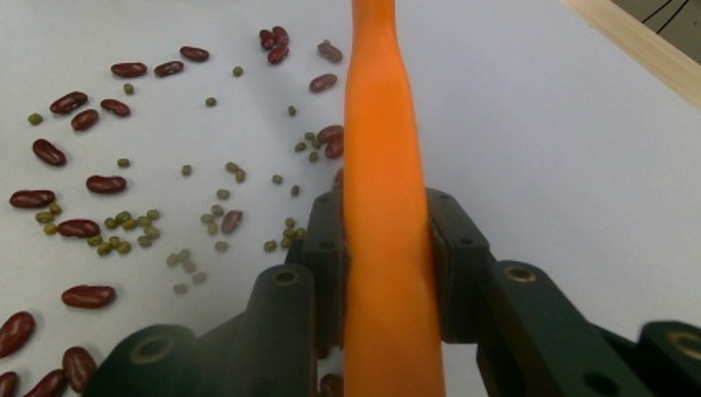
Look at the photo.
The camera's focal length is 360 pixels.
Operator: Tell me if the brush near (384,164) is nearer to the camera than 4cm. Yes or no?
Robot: No.
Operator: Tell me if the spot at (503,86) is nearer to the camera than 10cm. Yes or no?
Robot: No.
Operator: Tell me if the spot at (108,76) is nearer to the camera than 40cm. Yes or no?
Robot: Yes.
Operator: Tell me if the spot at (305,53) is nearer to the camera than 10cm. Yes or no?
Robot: No.
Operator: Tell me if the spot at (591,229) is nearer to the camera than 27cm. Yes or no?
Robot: Yes.
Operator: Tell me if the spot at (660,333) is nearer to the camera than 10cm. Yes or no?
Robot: Yes.
